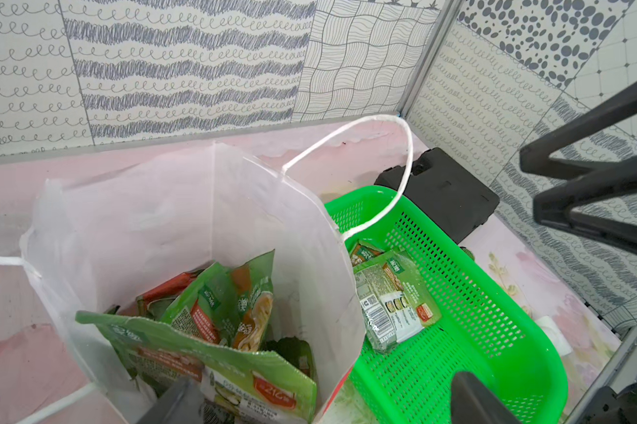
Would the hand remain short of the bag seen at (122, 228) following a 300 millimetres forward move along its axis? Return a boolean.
False
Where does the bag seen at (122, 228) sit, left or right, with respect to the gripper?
Left, no doubt.
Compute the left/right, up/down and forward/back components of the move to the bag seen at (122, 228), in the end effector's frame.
The gripper should go 17.5 centimetres to the left, 5.6 centimetres down and 18.2 centimetres forward.
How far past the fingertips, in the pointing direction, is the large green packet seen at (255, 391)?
Roughly 5.9 centimetres ahead of the tips.
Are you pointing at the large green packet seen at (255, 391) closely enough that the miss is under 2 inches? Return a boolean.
False
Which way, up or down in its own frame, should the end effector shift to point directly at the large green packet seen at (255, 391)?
The gripper should go down.
